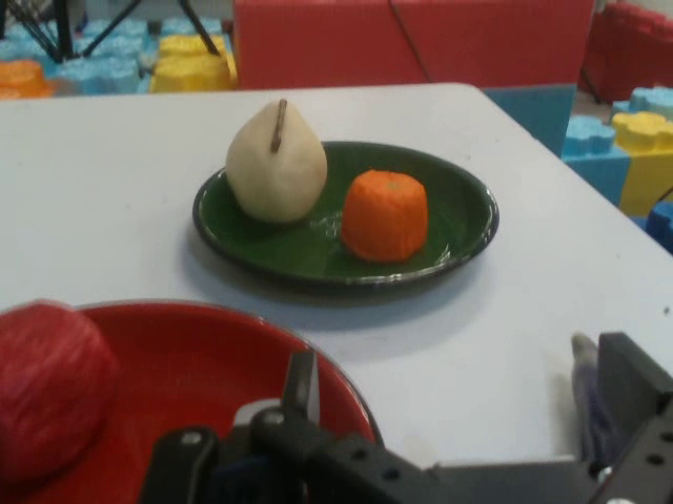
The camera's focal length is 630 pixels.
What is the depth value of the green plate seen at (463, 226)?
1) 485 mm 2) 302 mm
1) 485 mm
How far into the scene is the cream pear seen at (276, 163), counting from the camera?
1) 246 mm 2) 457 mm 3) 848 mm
2) 457 mm
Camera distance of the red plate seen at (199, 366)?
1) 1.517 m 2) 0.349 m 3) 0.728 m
2) 0.349 m
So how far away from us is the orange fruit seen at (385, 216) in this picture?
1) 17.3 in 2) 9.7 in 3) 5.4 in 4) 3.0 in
1) 17.3 in
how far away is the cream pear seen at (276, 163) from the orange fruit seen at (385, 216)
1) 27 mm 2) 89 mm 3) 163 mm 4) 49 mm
2) 89 mm
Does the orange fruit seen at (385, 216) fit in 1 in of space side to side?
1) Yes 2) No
2) No
